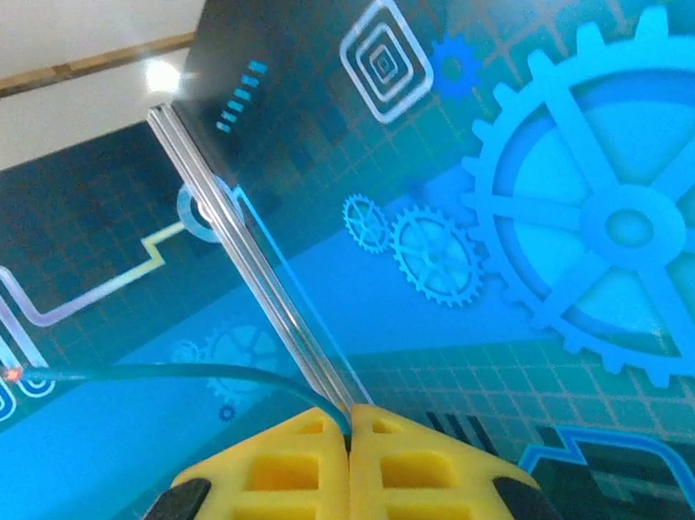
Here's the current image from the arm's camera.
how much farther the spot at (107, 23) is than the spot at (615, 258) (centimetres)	185
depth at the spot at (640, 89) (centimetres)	29
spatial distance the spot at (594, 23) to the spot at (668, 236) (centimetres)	15
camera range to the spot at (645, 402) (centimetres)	39
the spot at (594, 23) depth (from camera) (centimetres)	29
